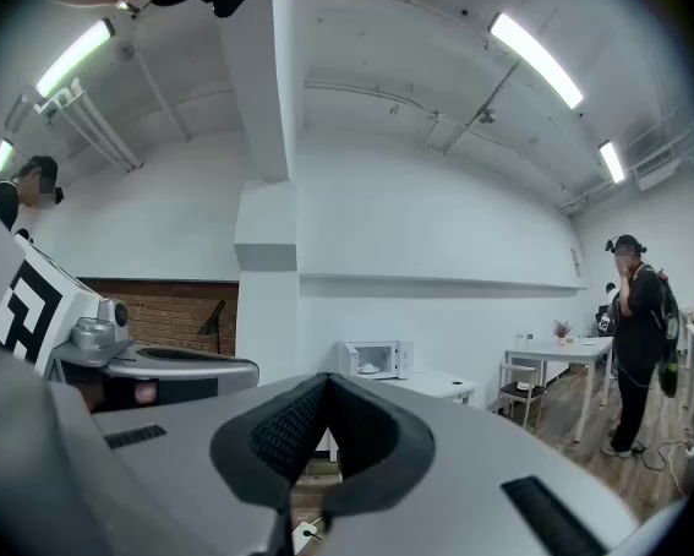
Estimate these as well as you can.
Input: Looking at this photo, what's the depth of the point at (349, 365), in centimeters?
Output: 76.7
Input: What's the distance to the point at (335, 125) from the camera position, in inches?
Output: 67.3
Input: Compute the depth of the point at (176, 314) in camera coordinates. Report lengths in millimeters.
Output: 1190
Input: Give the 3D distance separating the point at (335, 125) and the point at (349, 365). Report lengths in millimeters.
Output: 2283
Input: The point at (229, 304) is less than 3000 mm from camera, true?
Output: Yes.
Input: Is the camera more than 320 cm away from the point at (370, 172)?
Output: No.
